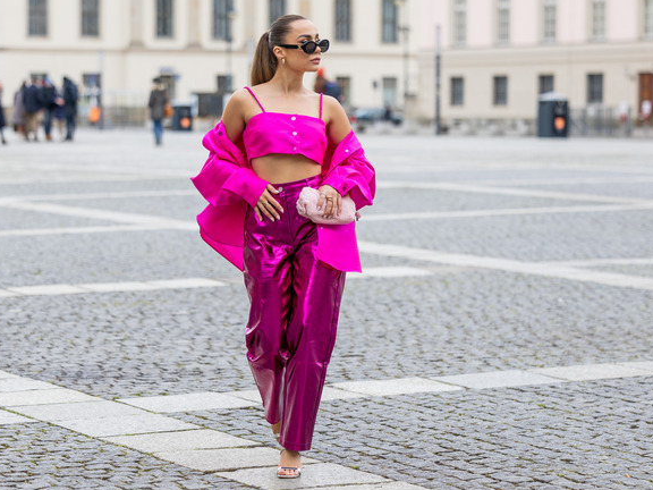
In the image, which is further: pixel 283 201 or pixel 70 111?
pixel 70 111

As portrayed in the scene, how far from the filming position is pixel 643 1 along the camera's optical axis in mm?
53578

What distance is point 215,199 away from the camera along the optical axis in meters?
5.14

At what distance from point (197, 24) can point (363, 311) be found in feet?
235

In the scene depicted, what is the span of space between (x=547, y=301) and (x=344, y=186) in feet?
15.6

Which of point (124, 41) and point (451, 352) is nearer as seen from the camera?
point (451, 352)

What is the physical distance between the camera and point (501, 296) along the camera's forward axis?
978 centimetres

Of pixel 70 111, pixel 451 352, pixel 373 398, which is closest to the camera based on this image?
pixel 373 398

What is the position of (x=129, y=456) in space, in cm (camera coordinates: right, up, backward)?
(-68, -73, -536)

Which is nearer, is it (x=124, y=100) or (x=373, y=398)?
(x=373, y=398)

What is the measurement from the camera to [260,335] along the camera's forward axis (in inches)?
202

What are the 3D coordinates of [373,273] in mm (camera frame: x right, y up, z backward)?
(328, -202, -10897)

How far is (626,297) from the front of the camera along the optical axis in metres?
9.76

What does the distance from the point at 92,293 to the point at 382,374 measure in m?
3.23

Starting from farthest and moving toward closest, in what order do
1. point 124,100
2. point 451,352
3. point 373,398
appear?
point 124,100, point 451,352, point 373,398

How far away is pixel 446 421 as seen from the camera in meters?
6.04

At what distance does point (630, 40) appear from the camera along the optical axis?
2134 inches

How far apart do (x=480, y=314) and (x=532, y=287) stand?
1278mm

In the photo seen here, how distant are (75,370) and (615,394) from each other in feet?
7.91

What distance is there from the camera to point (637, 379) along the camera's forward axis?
699cm

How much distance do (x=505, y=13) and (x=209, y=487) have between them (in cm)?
5595

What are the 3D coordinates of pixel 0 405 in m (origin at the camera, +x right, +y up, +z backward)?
(-1.30, -0.64, -6.22)

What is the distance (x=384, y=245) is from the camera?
12.7 m
